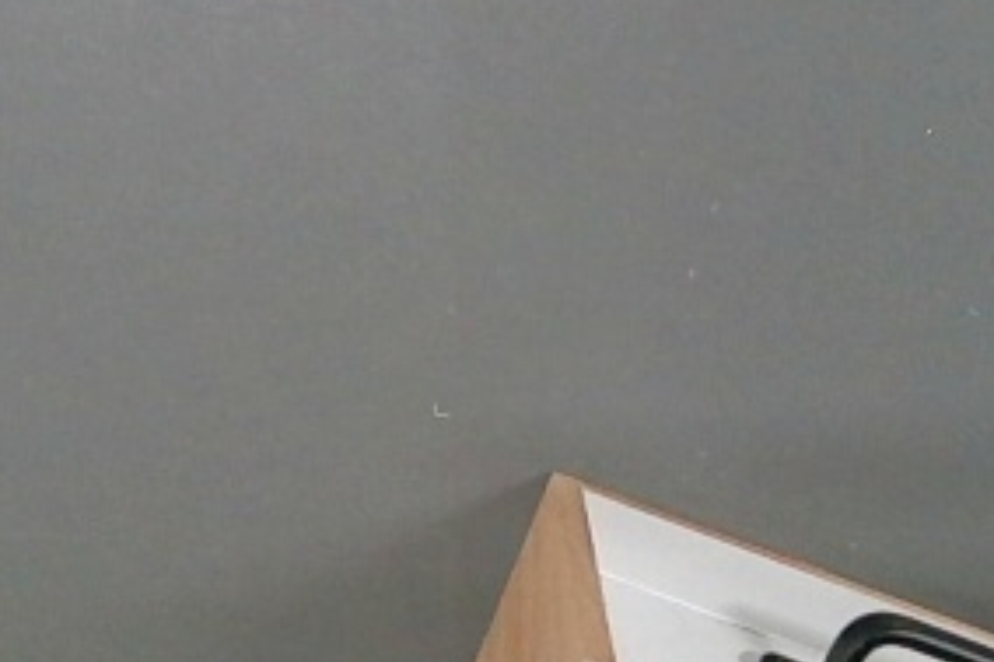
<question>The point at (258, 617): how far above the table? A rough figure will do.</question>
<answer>0 inches</answer>
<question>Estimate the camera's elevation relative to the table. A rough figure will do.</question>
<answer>23 inches</answer>
